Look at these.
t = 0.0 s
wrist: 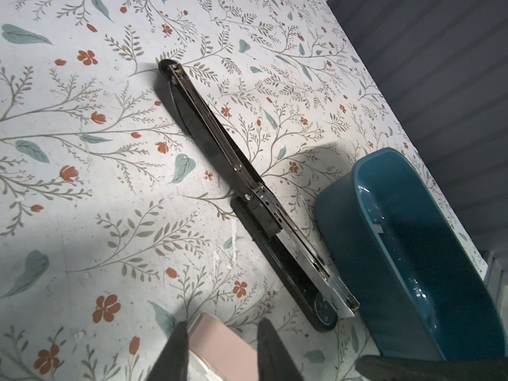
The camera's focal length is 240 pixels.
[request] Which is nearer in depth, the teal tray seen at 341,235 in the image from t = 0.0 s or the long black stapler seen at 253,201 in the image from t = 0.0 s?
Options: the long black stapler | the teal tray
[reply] the long black stapler
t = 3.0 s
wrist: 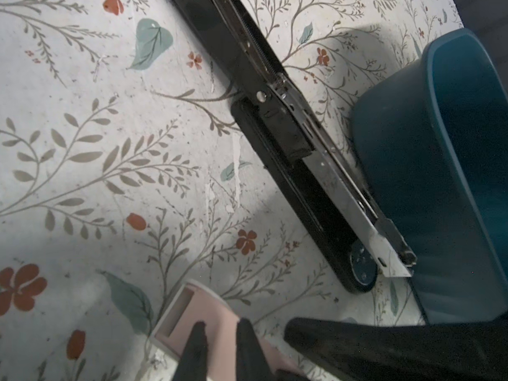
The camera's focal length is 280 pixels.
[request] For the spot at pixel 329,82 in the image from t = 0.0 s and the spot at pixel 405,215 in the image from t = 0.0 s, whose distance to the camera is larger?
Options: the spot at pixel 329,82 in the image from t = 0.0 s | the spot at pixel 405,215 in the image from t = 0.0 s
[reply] the spot at pixel 329,82 in the image from t = 0.0 s
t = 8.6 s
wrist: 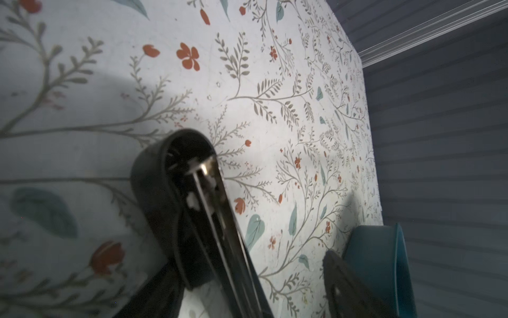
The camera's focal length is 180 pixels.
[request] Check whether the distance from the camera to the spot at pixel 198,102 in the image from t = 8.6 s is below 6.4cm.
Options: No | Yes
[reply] No
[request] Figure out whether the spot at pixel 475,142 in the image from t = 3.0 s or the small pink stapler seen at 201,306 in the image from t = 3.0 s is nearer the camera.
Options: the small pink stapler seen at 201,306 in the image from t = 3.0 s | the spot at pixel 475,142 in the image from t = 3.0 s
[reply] the small pink stapler seen at 201,306 in the image from t = 3.0 s
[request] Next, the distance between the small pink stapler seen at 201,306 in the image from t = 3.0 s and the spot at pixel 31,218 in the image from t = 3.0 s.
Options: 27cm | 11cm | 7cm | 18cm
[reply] 7cm
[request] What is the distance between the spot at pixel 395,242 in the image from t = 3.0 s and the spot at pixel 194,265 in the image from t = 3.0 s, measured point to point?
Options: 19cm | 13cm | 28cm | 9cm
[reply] 13cm
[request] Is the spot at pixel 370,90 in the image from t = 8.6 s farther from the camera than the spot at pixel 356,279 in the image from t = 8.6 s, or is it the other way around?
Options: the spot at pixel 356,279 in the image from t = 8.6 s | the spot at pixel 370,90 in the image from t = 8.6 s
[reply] the spot at pixel 370,90 in the image from t = 8.6 s
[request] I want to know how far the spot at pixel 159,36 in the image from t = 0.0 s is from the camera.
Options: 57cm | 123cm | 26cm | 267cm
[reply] 26cm
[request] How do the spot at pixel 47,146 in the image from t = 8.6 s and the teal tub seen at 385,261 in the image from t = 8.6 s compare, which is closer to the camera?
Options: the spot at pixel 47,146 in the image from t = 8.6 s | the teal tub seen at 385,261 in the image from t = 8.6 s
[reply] the spot at pixel 47,146 in the image from t = 8.6 s
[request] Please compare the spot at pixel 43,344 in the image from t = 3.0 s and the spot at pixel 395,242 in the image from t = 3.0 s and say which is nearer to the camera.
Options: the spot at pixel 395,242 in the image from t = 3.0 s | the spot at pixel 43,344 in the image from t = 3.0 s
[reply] the spot at pixel 43,344 in the image from t = 3.0 s
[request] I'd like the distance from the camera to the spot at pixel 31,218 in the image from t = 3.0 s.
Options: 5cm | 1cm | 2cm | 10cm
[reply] 10cm
